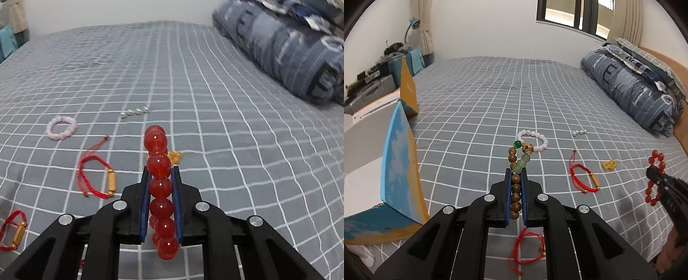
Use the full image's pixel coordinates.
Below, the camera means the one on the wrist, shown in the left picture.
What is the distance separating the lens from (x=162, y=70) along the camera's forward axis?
533mm

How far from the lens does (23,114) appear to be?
0.317 meters

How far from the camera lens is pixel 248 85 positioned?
486 mm

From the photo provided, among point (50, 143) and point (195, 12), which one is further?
point (195, 12)

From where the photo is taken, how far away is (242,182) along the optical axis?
23.6cm

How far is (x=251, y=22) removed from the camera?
0.577 meters

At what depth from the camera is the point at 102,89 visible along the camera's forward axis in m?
0.416

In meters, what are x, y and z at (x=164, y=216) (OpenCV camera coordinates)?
(-0.004, 0.046, 0.099)

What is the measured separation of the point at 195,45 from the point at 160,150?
80.3cm

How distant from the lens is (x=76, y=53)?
2.206 ft

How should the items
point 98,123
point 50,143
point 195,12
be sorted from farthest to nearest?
point 195,12, point 98,123, point 50,143

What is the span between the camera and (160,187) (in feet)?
0.325

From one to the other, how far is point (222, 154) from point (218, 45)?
0.732 meters

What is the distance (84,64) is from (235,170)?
63.1 cm

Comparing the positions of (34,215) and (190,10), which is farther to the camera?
(190,10)

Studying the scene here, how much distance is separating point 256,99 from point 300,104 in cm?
16.3

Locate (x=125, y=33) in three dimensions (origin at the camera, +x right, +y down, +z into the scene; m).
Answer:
(-0.265, -0.608, 0.848)

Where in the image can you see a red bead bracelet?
(159, 188)
